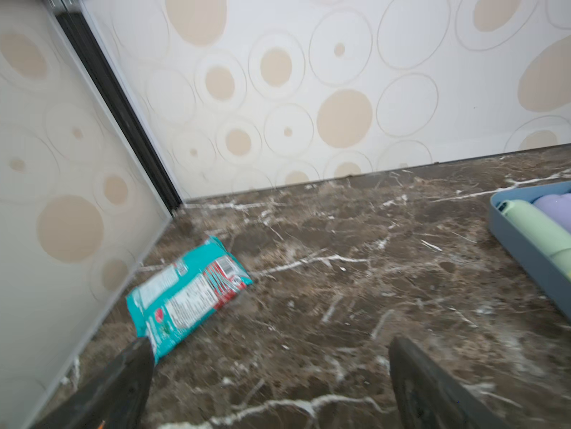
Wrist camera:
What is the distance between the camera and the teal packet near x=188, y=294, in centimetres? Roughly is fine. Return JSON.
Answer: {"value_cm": 32}
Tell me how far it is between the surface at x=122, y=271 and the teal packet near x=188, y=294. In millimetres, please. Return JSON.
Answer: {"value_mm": 249}
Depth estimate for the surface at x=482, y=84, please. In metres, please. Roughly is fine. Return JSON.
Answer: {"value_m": 0.43}
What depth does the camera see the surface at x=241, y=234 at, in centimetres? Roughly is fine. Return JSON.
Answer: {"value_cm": 43}
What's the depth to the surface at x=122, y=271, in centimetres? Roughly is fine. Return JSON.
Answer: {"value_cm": 47}
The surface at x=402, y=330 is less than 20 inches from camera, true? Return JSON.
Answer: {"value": true}
